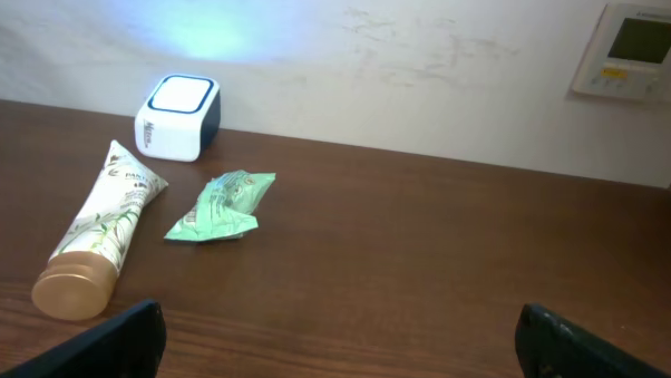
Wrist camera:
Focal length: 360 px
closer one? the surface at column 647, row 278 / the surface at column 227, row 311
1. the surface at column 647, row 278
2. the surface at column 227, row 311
2. the surface at column 227, row 311
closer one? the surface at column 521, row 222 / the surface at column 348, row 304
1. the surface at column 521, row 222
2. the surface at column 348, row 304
2. the surface at column 348, row 304
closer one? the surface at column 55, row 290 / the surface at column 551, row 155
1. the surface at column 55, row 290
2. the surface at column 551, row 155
1. the surface at column 55, row 290
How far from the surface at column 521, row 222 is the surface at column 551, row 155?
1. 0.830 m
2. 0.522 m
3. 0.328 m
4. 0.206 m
4. 0.206 m
